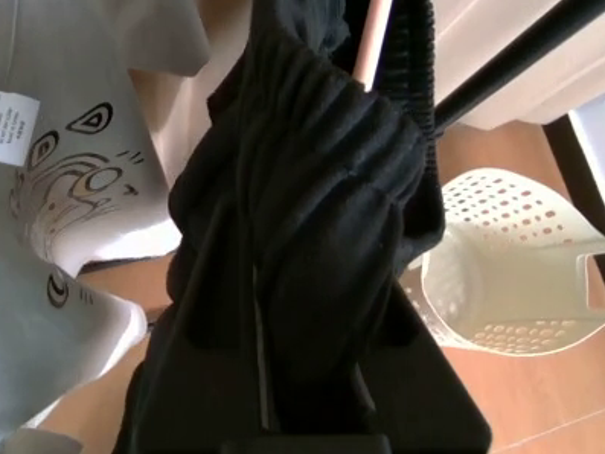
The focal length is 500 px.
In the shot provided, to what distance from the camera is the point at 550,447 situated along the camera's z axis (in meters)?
1.336

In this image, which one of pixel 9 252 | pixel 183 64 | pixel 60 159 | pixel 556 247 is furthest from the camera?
pixel 556 247

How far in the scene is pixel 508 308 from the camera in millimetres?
1259

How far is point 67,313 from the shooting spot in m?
0.324

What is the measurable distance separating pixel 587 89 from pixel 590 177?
10.02 inches

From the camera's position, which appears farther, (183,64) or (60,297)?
(183,64)

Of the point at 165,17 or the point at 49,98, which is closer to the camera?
the point at 49,98

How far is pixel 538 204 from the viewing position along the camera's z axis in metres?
1.173

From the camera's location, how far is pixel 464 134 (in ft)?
4.838

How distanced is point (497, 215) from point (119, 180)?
101.4 centimetres

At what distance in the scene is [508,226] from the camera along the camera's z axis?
1.244m

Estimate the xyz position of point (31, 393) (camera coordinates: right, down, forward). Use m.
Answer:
(-0.161, 0.100, 0.279)

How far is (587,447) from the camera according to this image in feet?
4.468

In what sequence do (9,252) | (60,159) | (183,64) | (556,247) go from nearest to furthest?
(9,252)
(60,159)
(183,64)
(556,247)

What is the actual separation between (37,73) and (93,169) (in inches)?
6.56

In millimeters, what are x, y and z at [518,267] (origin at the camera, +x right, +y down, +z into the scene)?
(514, 96, 1259)

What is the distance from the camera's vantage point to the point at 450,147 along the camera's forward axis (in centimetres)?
145.3

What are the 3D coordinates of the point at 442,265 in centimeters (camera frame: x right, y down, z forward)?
(34.7, 9.7, 130.1)

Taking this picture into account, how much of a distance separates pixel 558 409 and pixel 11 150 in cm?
151.1

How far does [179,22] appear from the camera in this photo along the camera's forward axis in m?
0.434

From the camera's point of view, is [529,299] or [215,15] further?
[529,299]

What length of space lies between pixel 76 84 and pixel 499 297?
3.977 feet

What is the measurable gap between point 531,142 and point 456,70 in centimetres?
81.7
